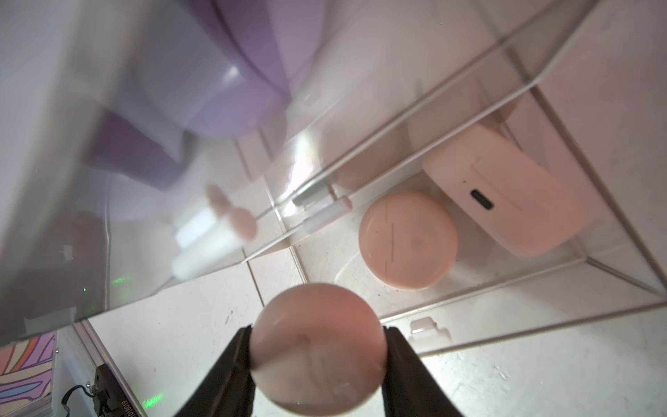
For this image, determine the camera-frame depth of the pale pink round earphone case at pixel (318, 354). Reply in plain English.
About 7.6 centimetres from the camera.
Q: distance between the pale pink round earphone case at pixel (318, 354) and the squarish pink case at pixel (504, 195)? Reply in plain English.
Approximately 8.4 centimetres.
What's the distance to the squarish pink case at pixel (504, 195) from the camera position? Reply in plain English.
The squarish pink case at pixel (504, 195) sits about 8.5 centimetres away.
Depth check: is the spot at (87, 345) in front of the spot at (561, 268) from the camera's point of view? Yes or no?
no
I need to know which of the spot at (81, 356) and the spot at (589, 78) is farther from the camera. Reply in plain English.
The spot at (81, 356) sits farther back.
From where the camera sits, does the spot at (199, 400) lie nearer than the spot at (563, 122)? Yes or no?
yes
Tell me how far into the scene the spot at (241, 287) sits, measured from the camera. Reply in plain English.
The spot at (241, 287) sits about 21.3 centimetres away.
